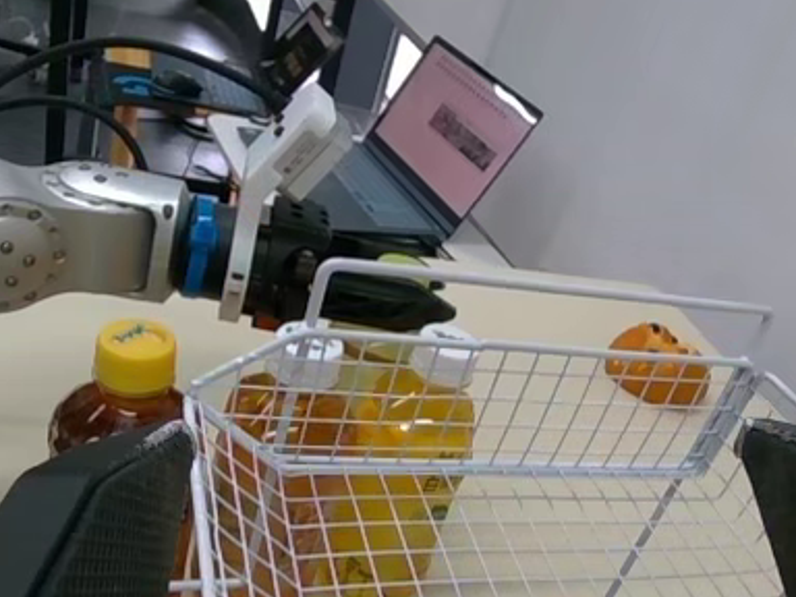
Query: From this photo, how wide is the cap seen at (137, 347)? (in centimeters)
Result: Close to 2.9 cm.
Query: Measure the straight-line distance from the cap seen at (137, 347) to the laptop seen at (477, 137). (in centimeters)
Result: roughly 93.7 cm
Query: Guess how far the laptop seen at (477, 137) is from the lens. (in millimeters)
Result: The camera is 1161 mm from the laptop seen at (477, 137).
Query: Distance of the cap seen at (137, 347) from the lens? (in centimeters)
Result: It's roughly 30.6 cm from the lens.
